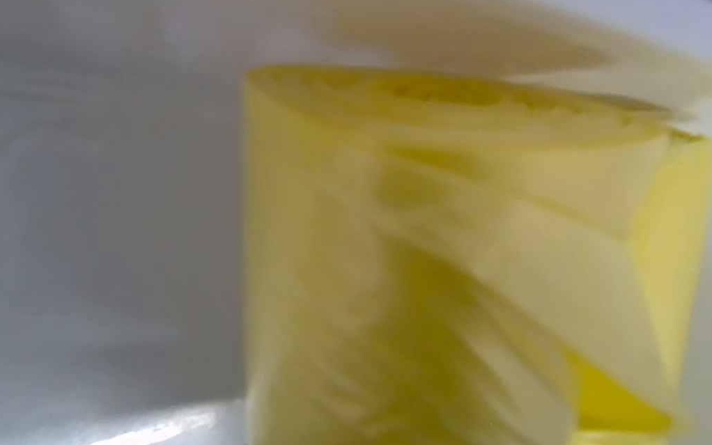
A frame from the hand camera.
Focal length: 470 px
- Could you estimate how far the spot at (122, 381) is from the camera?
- Approximately 10.0 cm
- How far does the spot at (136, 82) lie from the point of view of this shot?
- Approximately 8.7 cm
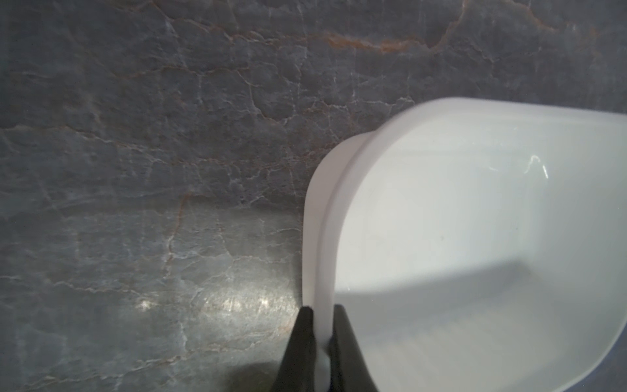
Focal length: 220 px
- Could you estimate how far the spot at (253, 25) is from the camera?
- Approximately 10.9 cm
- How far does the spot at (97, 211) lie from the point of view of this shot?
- Approximately 10.5 cm
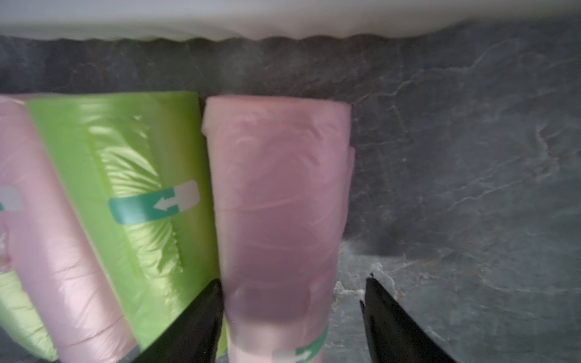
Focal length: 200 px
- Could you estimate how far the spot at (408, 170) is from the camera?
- Approximately 9.3 cm
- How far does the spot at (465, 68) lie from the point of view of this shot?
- Approximately 7.8 cm
